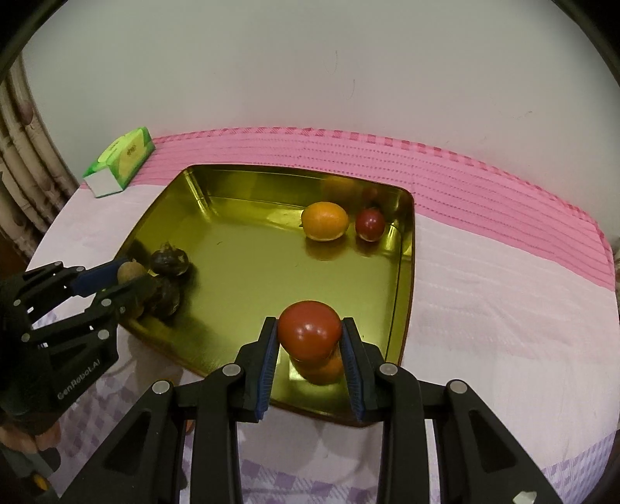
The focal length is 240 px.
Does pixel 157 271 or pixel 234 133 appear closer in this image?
pixel 157 271

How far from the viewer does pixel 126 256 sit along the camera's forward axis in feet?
0.565

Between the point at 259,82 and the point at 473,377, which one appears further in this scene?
the point at 259,82

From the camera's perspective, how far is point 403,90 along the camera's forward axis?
24.4 cm

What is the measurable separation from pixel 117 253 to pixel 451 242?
1.034ft

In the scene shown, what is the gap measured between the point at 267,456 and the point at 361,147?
13.99 inches

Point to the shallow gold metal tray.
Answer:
(407, 248)

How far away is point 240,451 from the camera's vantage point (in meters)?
0.125

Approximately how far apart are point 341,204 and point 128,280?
0.630 ft

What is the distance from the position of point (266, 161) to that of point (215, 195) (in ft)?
0.285

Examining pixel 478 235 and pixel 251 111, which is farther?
pixel 251 111

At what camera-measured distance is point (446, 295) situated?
0.178 meters

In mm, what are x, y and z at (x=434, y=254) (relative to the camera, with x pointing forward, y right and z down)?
(200, 116, -8)

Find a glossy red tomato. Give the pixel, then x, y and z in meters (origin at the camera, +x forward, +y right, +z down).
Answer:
(310,330), at (0.102, 0.001, 0.029)

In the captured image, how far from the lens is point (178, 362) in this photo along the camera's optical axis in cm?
15.7

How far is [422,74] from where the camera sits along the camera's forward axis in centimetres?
21.5

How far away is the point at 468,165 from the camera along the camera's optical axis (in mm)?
271

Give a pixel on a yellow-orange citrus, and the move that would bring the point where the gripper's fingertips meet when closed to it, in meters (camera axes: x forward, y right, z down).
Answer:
(324, 221), offset (0.063, 0.012, -0.070)

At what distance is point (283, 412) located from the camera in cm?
14.1

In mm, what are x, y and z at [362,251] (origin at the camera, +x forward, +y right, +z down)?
(207, 47, -11)
